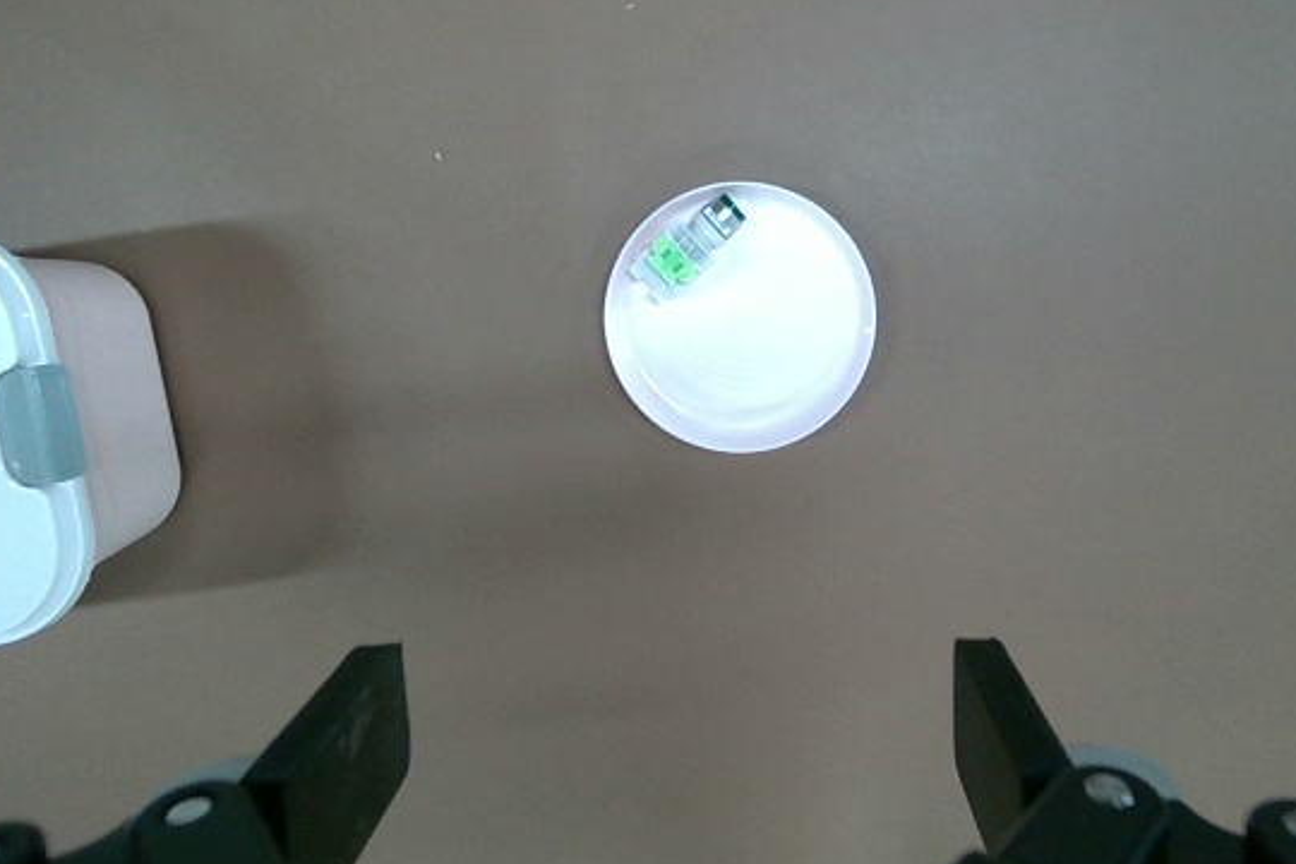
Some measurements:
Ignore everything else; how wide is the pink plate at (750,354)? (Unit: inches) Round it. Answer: About 7 inches across.
